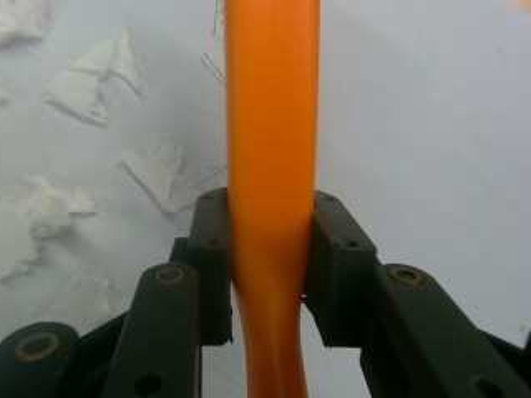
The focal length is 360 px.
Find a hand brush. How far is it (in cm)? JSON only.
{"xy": [272, 125], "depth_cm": 8.2}
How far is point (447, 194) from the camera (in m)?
0.213
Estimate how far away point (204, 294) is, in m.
0.078
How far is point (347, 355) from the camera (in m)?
0.191
